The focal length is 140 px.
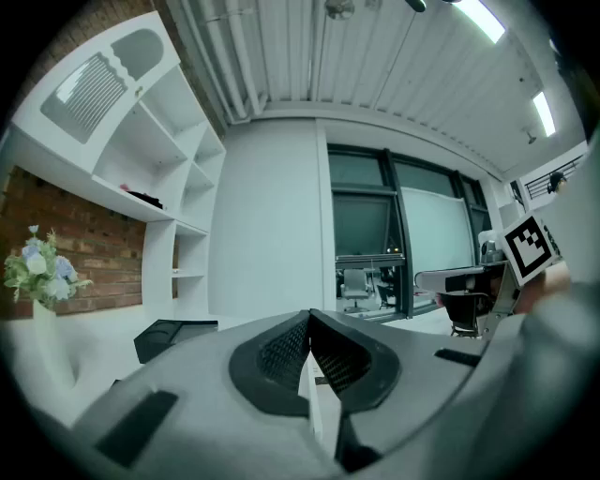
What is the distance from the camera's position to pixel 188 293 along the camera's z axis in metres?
0.706

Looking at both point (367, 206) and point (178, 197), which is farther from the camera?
point (367, 206)

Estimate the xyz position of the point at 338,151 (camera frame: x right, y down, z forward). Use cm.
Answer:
(48.2, -119.5, 170.2)

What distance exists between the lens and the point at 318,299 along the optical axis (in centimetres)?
105.2

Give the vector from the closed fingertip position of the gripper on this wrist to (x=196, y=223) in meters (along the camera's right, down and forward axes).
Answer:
(-0.593, -0.142, 0.558)

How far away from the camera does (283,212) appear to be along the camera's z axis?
1.165 m

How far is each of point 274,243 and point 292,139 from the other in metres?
1.117

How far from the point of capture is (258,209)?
1.162 metres

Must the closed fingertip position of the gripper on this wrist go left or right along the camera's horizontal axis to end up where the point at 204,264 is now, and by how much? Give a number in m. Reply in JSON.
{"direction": "left", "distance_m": 0.597}

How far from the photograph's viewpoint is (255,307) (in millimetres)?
1024

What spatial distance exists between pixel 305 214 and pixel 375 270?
3.606 feet

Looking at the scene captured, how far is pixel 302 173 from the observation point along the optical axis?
1236 millimetres

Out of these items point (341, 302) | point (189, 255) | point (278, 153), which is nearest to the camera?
point (189, 255)

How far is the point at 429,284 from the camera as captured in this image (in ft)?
0.512

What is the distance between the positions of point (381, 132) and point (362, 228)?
1.289m

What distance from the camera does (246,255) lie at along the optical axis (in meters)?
1.091

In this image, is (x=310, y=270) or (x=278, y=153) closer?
(x=310, y=270)

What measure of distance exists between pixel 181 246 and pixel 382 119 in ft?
7.858

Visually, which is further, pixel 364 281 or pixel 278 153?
pixel 364 281

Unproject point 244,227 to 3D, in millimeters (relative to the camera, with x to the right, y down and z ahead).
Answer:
(-492, -104, 1131)

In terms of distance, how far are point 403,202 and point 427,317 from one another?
4.550ft

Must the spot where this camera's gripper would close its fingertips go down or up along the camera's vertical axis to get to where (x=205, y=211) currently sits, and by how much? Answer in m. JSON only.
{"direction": "up", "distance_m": 0.235}

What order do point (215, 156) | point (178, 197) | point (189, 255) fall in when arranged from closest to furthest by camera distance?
point (178, 197) → point (189, 255) → point (215, 156)

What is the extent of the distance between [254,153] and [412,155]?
226.1 cm

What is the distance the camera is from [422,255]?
4.808 feet

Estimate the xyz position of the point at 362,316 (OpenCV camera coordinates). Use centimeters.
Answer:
(66.8, 86.7, 142.0)

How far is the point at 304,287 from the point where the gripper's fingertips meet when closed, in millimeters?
1007
